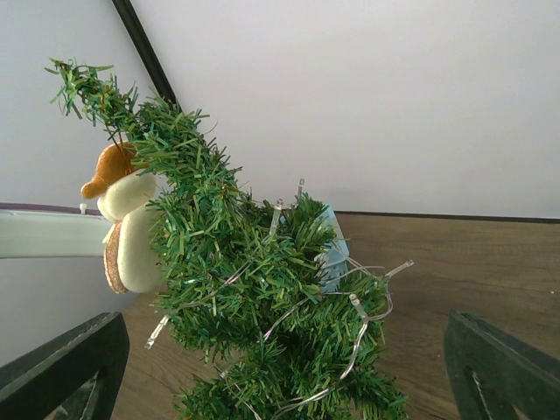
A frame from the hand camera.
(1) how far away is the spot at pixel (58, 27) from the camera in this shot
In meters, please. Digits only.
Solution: 0.737
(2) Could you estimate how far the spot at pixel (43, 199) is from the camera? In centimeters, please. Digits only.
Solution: 72.6
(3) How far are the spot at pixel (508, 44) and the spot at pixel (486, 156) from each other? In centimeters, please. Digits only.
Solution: 19.4
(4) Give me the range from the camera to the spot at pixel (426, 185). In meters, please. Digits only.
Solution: 0.727
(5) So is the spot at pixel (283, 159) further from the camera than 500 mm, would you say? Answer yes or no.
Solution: yes
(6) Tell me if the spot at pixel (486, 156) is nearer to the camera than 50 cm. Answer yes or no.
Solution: no
